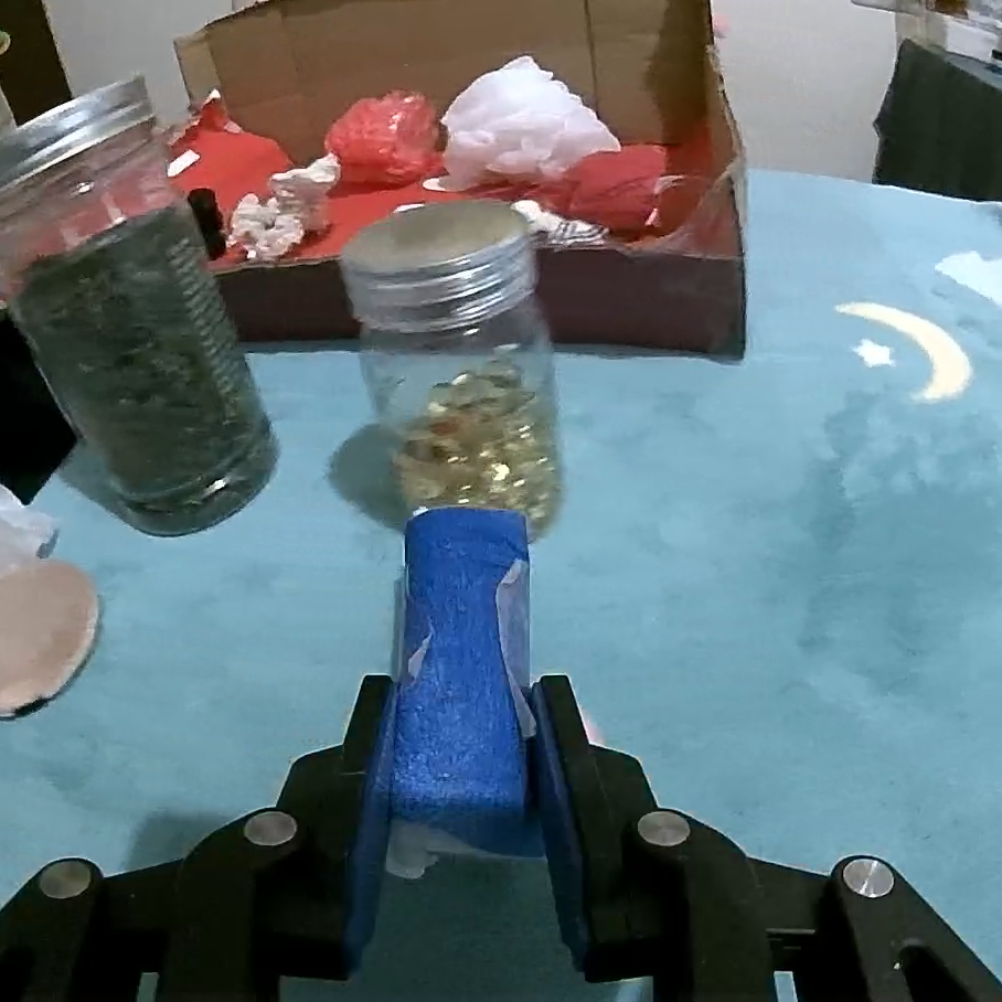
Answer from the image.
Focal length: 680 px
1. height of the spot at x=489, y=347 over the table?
0.056 m.
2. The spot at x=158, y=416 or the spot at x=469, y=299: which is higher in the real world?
The spot at x=469, y=299.
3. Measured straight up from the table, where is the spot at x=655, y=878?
0.045 m.
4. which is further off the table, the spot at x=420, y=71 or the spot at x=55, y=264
The spot at x=55, y=264.
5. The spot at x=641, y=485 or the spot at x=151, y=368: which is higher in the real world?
The spot at x=151, y=368.
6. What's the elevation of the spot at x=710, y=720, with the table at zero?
0.000 m.
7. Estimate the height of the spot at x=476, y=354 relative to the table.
0.055 m.
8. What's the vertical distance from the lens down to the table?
0.127 m.
